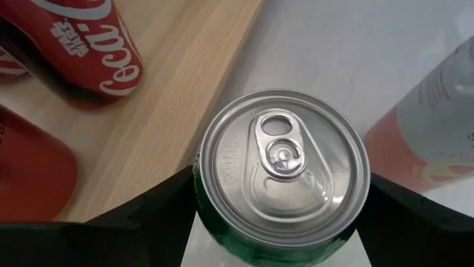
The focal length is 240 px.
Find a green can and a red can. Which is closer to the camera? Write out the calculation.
Green can: pixel (282, 171), depth ≈ 7.6 cm
Red can: pixel (64, 36), depth ≈ 11.4 cm
Depths: 7.6 < 11.4
Closer to the camera: green can
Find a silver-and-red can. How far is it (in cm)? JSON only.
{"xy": [12, 70], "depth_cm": 17.2}
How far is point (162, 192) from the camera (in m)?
0.077
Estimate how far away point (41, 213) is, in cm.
11.3
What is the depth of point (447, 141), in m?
0.129
